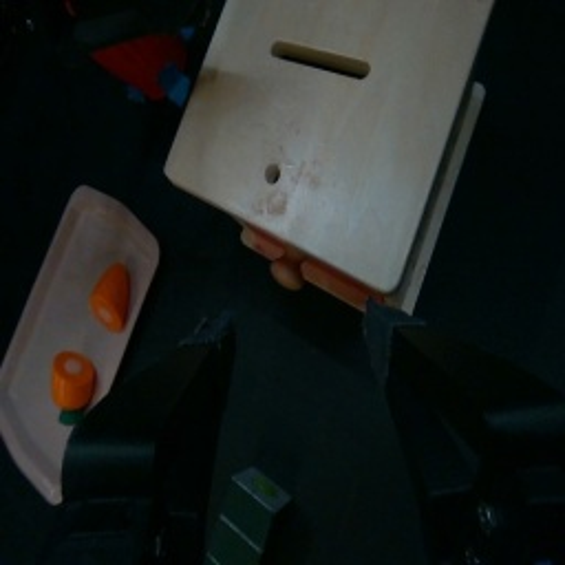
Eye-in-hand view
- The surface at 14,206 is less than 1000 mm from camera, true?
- Yes
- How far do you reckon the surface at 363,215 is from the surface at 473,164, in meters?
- Roughly 0.126 m
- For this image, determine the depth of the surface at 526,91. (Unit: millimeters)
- Roughly 237 mm
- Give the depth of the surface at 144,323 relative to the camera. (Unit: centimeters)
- Roughly 33.8 cm
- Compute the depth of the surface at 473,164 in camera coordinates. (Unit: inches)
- Roughly 9.5 in
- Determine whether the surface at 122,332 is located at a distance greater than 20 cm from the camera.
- Yes
